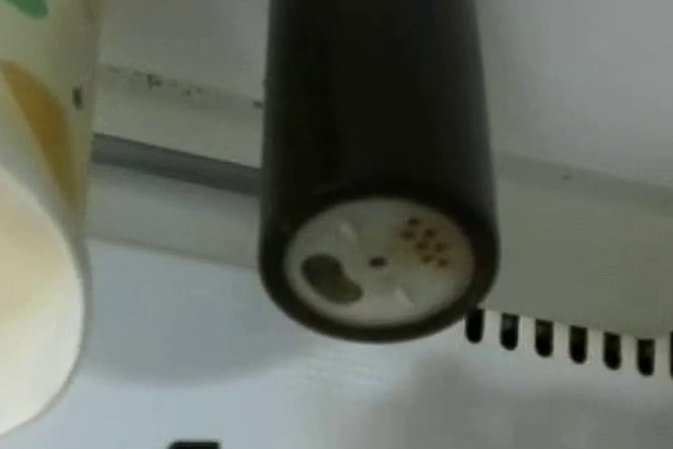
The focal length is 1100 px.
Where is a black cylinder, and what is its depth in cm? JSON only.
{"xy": [380, 202], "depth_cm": 16.2}
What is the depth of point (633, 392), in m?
0.32
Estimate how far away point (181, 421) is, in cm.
29.4
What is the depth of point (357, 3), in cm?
18.8
